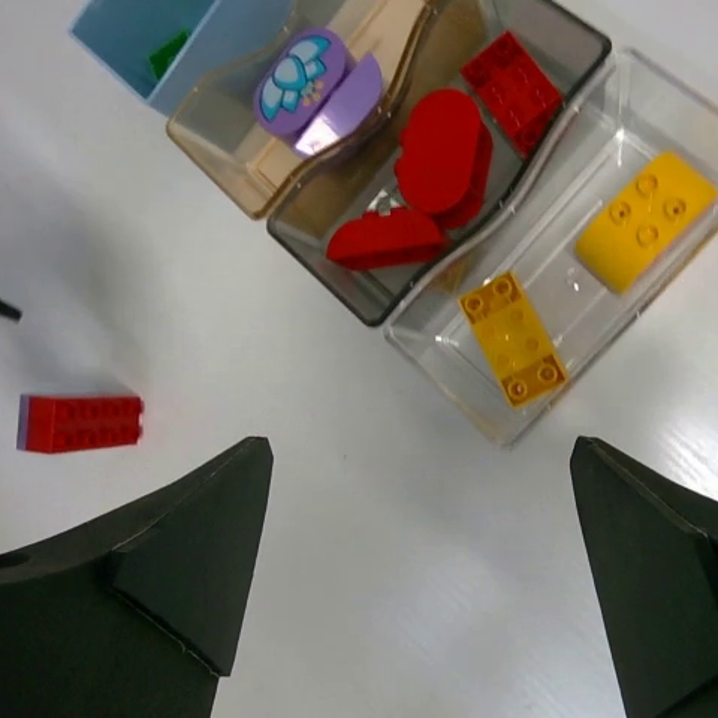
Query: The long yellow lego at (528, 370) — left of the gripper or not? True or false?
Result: False
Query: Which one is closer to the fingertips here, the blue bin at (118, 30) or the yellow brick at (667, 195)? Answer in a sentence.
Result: The hand is nearer to either the blue bin or the yellow brick at (667, 195), and that one is the yellow brick.
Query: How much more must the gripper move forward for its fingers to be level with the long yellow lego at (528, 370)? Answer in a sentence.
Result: Ignoring sideways offset, the long yellow lego at (528, 370) is ahead of the fingertips along the tool axis by 10.6 centimetres.
